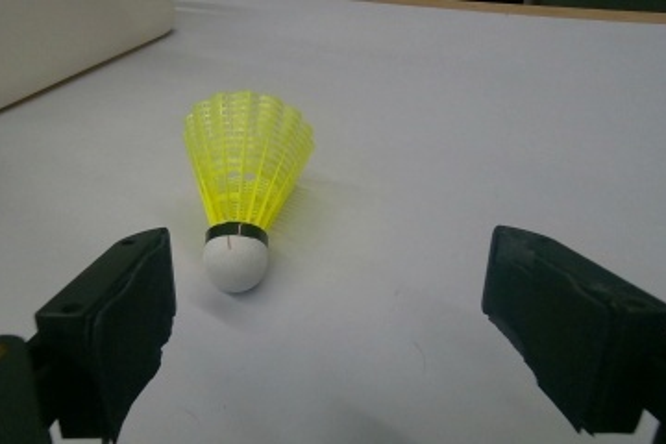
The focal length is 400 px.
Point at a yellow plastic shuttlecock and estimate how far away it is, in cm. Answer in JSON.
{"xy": [248, 134], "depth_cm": 17.6}
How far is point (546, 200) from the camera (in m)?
0.195
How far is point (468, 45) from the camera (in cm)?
33.8
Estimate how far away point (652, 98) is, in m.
0.252
